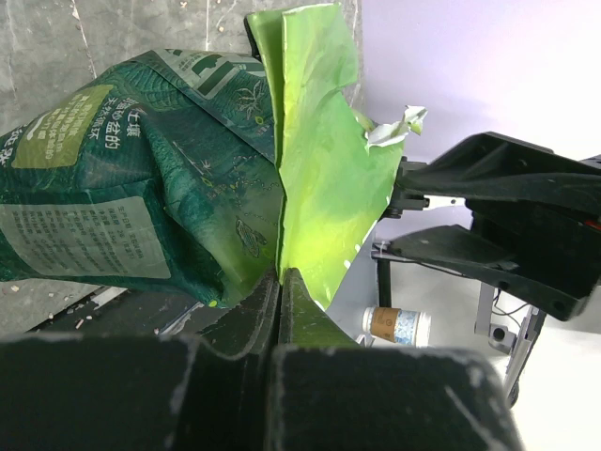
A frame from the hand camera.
The depth of the spot at [53, 31] is 0.213 m.
The camera sees the spot at [415, 303] at a depth of 1.043 m.
The camera's distance to the spot at [485, 345] comes out to 0.949 m.
The range from the camera to the spot at [484, 52] is 0.669 m.
The camera is separated from the spot at [433, 164] by 0.248 m.
Along the camera's viewing axis, the spot at [457, 157] is 0.248 m out.
The spot at [521, 245] appears at a camera distance of 0.255 m.
